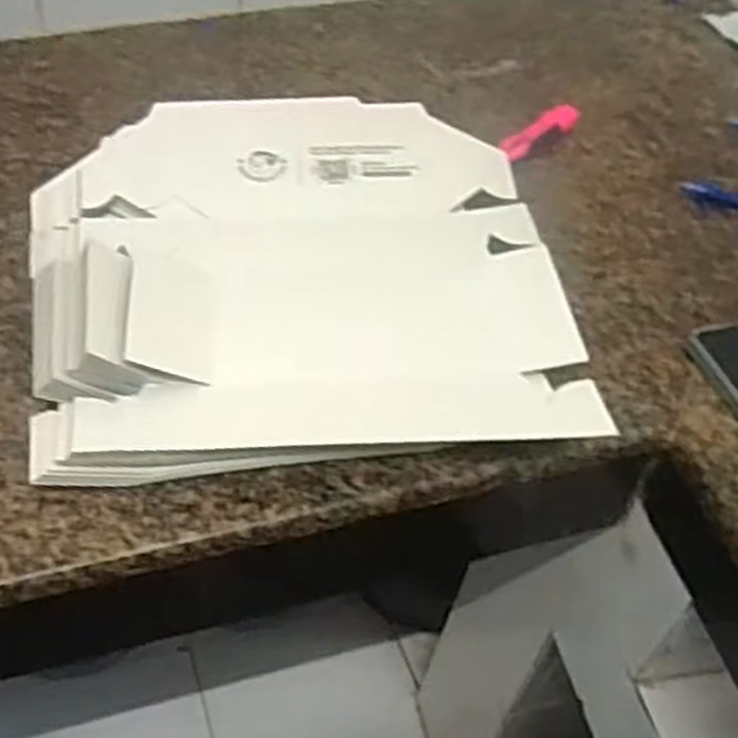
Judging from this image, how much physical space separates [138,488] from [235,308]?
14.3 centimetres

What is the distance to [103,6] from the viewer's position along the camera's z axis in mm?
873

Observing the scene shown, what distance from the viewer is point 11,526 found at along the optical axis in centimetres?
48.3

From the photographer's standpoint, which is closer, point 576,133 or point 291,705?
point 576,133

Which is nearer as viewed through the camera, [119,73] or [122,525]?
[122,525]

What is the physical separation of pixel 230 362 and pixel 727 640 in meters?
0.348

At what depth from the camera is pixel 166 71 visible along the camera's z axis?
2.752ft

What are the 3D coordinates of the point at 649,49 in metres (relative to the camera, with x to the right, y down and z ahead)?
(0.274, -0.316, 0.952)

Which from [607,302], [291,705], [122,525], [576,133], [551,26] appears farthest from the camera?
[291,705]

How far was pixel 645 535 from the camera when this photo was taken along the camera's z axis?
0.650m

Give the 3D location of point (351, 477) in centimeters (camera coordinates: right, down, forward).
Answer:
(-1.1, 6.4, 53.2)

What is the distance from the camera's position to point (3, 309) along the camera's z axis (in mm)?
599

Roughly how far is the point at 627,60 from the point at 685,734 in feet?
2.040

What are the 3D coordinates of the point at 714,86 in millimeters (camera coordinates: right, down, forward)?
(321, -265, 911)

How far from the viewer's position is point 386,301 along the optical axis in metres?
0.615

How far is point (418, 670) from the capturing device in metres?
1.298

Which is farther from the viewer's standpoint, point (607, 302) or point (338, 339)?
point (607, 302)

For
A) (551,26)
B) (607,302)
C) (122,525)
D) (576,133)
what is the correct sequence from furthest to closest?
(551,26) → (576,133) → (607,302) → (122,525)

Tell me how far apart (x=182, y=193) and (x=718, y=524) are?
42.0cm

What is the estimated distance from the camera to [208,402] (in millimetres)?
529

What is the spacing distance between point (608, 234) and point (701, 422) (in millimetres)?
190

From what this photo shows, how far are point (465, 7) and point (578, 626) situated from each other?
63.7 centimetres

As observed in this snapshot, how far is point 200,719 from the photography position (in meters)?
1.191
